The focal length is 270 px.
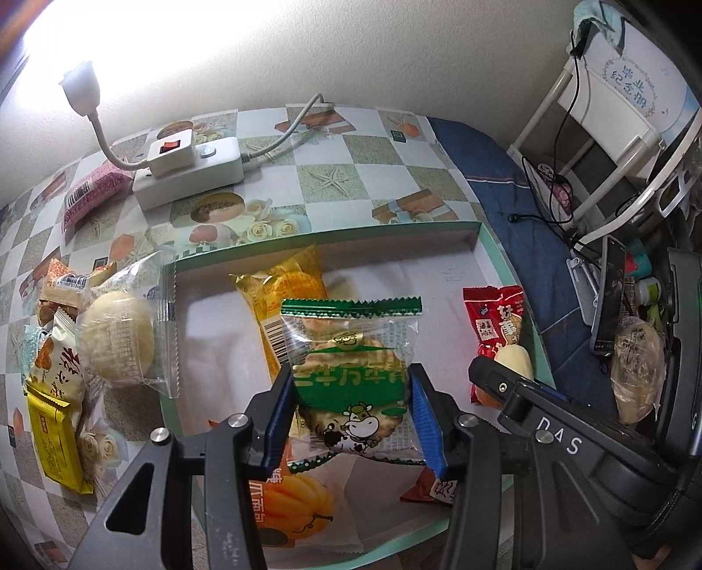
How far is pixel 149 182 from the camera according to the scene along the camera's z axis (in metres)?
0.184

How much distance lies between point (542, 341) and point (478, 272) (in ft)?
0.361

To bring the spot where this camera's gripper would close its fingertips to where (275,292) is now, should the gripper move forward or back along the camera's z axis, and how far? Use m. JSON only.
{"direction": "forward", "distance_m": 0.028}

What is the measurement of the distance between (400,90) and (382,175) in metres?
0.200

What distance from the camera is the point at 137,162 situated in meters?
0.172

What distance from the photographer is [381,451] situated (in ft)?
0.334

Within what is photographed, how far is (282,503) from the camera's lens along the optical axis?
4.02 inches

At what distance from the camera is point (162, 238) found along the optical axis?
196 millimetres

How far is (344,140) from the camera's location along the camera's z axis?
0.964ft

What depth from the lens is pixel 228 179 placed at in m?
0.226

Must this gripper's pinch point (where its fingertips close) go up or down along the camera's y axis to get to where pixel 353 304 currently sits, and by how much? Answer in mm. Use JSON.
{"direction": "up", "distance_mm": 33}

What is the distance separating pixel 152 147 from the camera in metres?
0.172

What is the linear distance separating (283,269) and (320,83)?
0.313m

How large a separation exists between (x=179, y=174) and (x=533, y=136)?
0.652 metres

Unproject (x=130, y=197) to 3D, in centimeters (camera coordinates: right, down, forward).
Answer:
(-24.0, -11.4, 20.4)

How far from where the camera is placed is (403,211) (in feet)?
0.860

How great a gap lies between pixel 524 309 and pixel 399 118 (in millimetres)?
319

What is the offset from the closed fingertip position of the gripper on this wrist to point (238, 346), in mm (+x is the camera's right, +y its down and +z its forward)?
(-78, -3, 47)

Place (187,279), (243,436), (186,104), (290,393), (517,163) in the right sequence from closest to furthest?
1. (243,436)
2. (290,393)
3. (187,279)
4. (186,104)
5. (517,163)

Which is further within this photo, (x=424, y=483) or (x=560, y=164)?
(x=560, y=164)

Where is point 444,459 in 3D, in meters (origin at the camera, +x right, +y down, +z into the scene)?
(0.027, 0.046, 0.065)

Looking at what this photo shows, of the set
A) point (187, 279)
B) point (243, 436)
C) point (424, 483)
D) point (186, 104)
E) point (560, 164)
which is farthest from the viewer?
point (560, 164)

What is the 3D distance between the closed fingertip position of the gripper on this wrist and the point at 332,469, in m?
0.084

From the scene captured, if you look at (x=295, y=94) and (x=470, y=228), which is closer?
(x=470, y=228)

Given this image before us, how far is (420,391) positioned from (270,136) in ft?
1.036

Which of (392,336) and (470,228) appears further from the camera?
(470,228)

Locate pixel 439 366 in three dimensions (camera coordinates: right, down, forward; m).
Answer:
(0.071, 0.052, 0.203)
